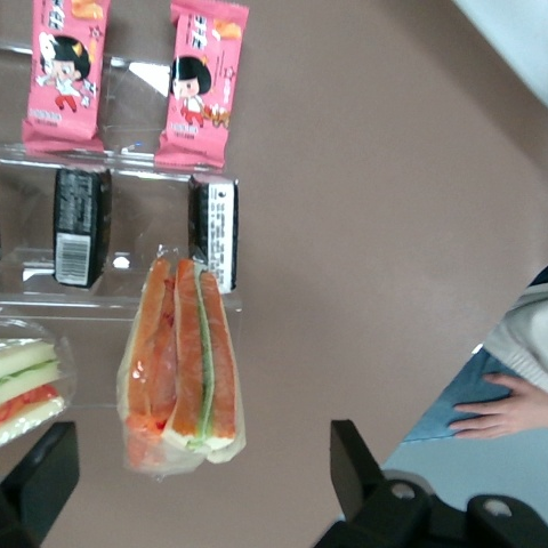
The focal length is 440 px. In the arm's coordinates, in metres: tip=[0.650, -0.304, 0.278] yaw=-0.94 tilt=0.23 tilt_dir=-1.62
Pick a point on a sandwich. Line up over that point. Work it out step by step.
Sandwich: pixel (184, 360)
Where the gripper would land: (192, 349)
Gap right in the picture ~ -0.004 m
Gap up in the picture ~ -0.004 m
Picture right, in the arm's axes = (cos(yaw), sin(yaw)) = (cos(-0.94), sin(-0.94)) = (0.590, -0.808)
Picture up, in the arm's axes = (-sin(yaw), cos(yaw)) = (0.808, 0.590)
Move = gap right * picture right + gap up * picture up = -0.004 * (0.590, -0.808) + (-0.004) * (0.808, 0.590) = (-0.006, 0.001) m
Goal = tip + move = (0.650, -0.304) + (-0.006, 0.001) = (0.644, -0.303) m
Length of the move = sqrt((-0.006)**2 + 0.001**2) = 0.006 m
Already lined up (within 0.02 m)? 0.006 < 0.02, so yes
